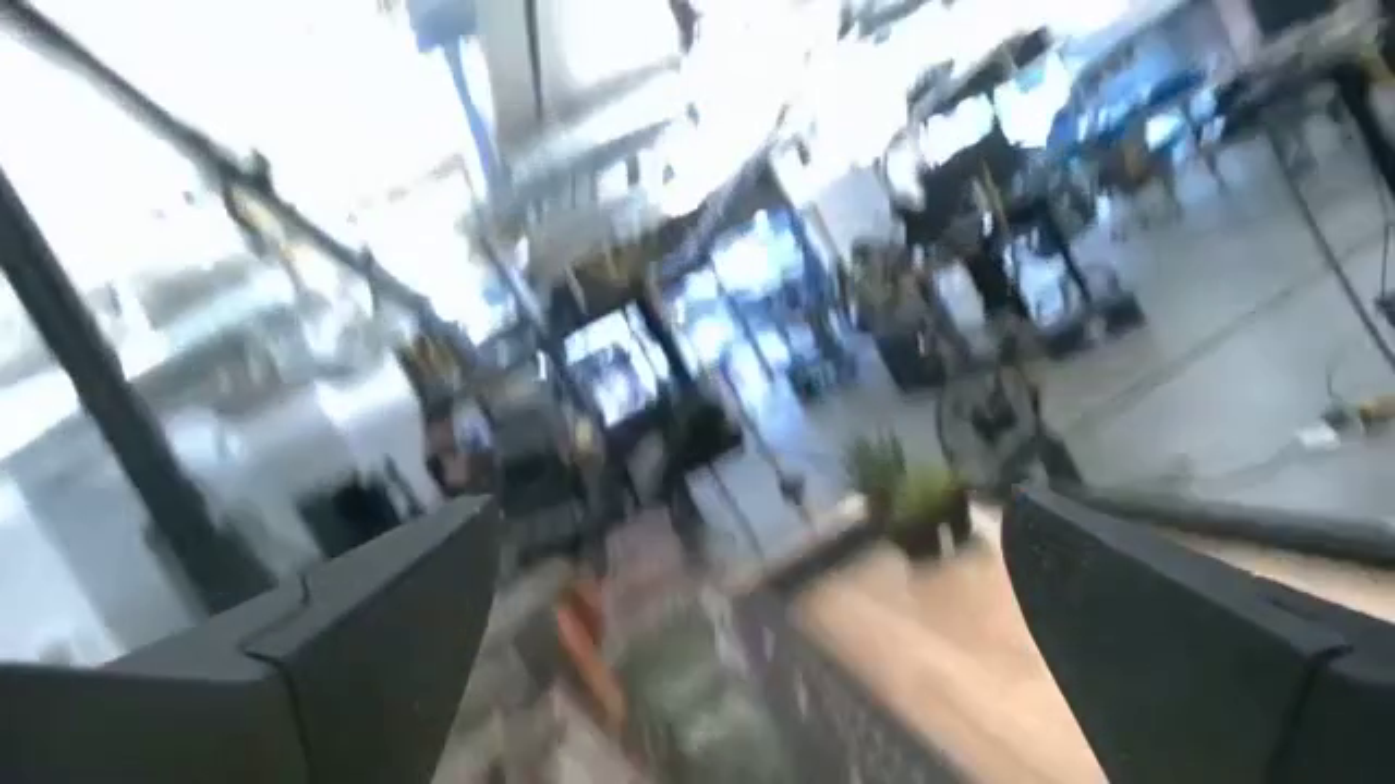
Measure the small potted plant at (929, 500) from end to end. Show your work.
Physical size ≈ 8.8 cm
Edges: (929, 467), (929, 556)
Size in pixels = 556 − 467 = 89 px
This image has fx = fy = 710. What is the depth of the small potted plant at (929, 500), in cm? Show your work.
Depth = focal length × physical size / size in pixels = 710 × 8.8 / 89 = 70.2 cm
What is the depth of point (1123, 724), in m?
0.082
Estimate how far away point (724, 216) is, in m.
4.856
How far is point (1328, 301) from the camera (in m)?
3.131
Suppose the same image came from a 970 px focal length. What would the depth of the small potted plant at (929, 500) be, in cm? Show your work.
Depth = focal length × physical size / size in pixels = 970 × 8.8 / 89 = 95.9 cm
